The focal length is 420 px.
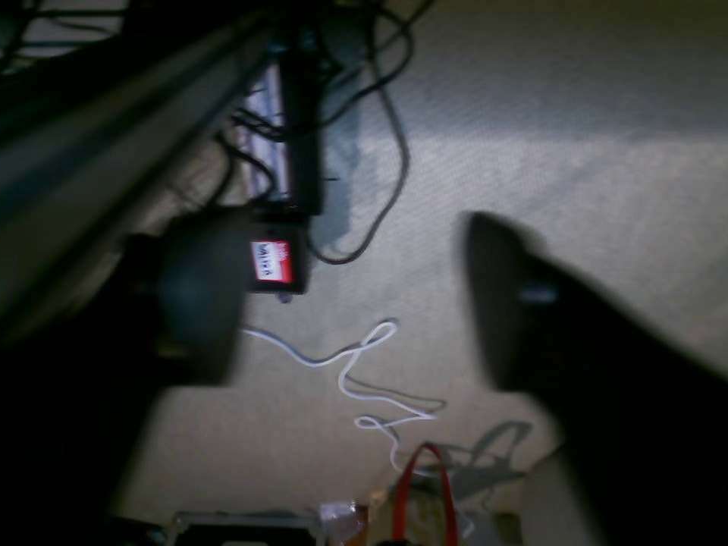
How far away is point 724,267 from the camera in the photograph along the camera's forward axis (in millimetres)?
272

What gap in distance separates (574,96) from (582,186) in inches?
2.05

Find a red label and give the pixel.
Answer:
[273, 262]

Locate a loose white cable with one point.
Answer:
(342, 381)

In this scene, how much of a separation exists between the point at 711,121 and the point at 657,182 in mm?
37

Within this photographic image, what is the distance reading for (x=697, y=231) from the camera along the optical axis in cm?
25.7

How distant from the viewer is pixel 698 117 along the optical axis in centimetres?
21.7

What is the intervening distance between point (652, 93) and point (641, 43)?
0.087 ft

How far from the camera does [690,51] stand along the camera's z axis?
0.199 m

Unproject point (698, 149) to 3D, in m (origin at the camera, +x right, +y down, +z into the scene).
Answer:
(0.180, -0.067, 0.226)

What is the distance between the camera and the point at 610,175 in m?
0.236

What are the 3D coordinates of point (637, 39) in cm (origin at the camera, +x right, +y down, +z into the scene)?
(12.8, -11.0, 19.6)

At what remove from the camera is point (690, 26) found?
7.60 inches

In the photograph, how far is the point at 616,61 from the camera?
0.202m

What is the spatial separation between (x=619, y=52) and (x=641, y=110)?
3.3 cm

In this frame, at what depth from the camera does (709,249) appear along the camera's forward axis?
264 millimetres
